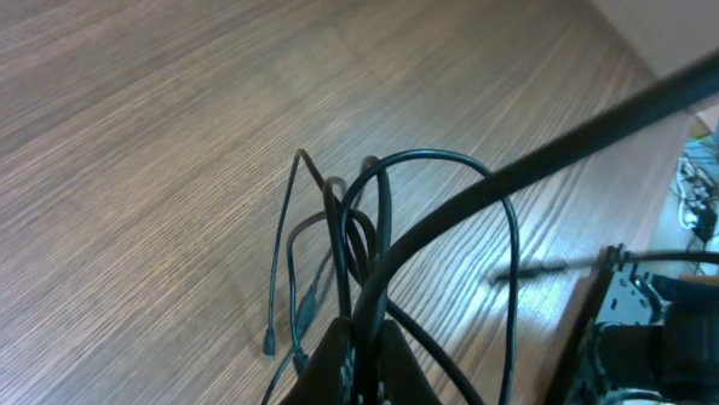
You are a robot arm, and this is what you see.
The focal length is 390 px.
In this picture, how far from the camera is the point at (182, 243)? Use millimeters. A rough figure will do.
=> Roughly 326 millimeters.
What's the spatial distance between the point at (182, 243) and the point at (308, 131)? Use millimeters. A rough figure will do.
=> Estimated: 159 millimeters.
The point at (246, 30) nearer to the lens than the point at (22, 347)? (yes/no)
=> No
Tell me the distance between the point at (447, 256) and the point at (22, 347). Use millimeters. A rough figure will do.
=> That's roughly 356 millimeters.
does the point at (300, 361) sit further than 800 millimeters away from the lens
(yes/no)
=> No
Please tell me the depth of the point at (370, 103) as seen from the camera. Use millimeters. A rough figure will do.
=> Around 438 millimeters.
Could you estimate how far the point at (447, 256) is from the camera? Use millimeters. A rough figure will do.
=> Maybe 415 millimeters.
